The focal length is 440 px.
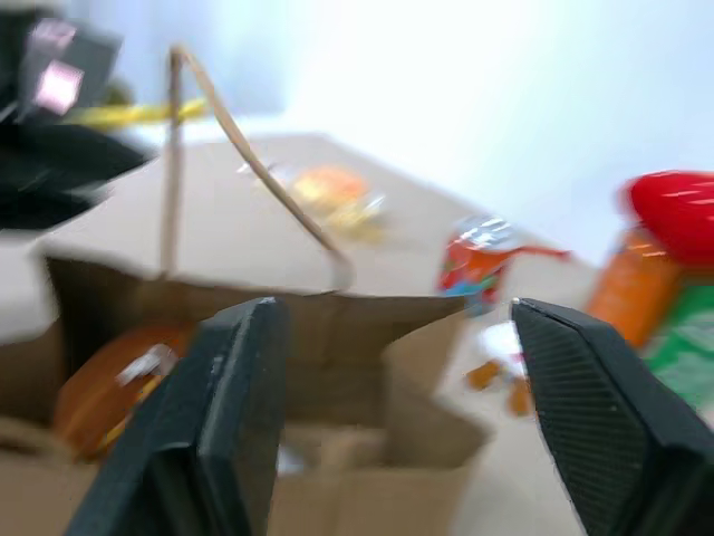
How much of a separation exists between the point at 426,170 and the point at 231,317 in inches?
27.34

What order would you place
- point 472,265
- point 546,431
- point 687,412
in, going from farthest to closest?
point 472,265, point 546,431, point 687,412

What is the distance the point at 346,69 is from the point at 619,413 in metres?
0.911

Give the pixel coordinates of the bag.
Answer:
(335, 335)

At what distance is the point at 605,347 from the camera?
0.235 ft

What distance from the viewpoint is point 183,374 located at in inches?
2.56

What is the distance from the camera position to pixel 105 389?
0.714 ft

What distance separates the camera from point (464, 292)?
1.372 feet

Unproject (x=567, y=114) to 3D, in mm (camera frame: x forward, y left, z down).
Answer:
(589, -293, -209)

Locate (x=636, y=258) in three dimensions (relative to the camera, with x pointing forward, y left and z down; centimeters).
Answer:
(31.7, -20.8, -0.8)

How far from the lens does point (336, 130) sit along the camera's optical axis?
0.793 metres

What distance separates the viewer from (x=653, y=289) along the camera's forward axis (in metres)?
0.311

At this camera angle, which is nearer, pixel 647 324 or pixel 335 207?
pixel 647 324

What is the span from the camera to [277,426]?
78 mm

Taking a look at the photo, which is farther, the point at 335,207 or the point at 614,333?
the point at 335,207

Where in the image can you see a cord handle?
[251, 156]

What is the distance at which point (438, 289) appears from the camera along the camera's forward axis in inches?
17.14

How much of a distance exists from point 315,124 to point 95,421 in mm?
686

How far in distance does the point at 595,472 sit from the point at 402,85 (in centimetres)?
81.4
